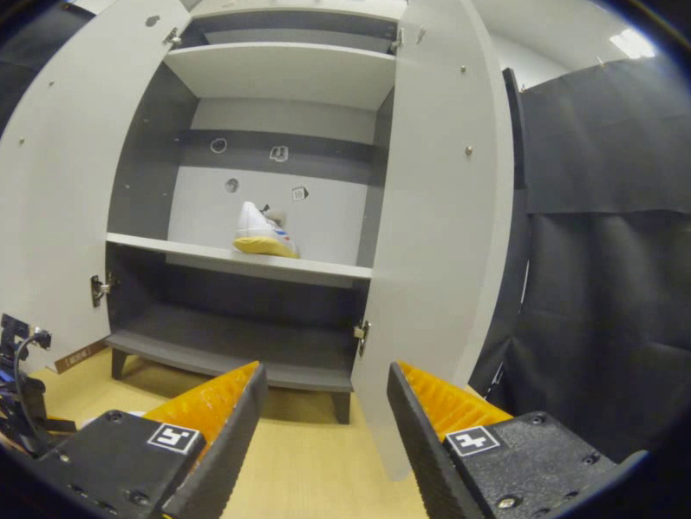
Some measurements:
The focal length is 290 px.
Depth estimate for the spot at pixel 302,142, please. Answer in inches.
Roughly 24.6 in

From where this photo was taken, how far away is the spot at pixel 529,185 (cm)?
Roughly 91.8 cm

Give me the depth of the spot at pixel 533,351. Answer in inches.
Roughly 34.2 in

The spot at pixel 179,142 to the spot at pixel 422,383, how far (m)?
Roughly 0.738 m

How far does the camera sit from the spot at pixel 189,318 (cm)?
Roughly 51.4 cm

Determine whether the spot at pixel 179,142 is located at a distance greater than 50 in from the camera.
No

